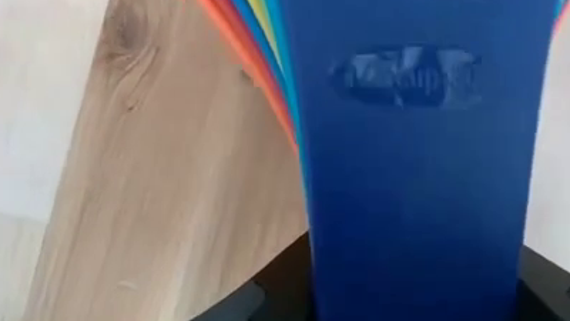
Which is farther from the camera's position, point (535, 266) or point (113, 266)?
point (113, 266)

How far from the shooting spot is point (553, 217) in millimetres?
136

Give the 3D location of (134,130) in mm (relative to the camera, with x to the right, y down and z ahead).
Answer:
(-44, -9, 144)

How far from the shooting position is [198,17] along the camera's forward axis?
0.144 m

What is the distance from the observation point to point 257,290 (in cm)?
7.1

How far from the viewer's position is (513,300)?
2.78 inches

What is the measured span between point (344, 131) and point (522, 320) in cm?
4.3

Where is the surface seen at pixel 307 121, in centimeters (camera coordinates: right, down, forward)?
(0.3, -0.5, 6.2)

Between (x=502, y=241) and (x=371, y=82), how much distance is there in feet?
0.103

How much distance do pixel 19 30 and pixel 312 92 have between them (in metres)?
0.122

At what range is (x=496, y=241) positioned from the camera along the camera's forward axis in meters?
0.065

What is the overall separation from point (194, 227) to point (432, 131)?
0.320 ft

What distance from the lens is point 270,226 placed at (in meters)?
0.142

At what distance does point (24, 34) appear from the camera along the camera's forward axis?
0.147m

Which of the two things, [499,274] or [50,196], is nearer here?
[499,274]

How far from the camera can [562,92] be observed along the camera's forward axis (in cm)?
13.7

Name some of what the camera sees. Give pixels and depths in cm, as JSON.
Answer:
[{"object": "stacked flat handles", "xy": [415, 233], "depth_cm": 6.6}]
